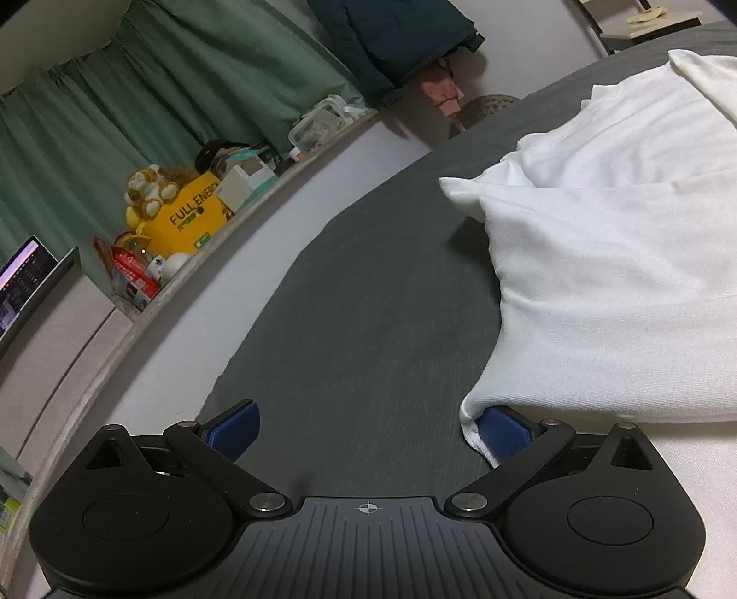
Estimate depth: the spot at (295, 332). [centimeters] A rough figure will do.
Close to 42 cm.
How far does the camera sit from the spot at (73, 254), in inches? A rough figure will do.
Maybe 14 in.
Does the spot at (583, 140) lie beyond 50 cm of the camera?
no
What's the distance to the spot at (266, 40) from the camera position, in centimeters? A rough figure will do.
Depth: 98 cm.
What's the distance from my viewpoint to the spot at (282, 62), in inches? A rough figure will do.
Roughly 42 in.
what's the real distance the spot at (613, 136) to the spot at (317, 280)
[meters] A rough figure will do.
I'd say 0.43 m.
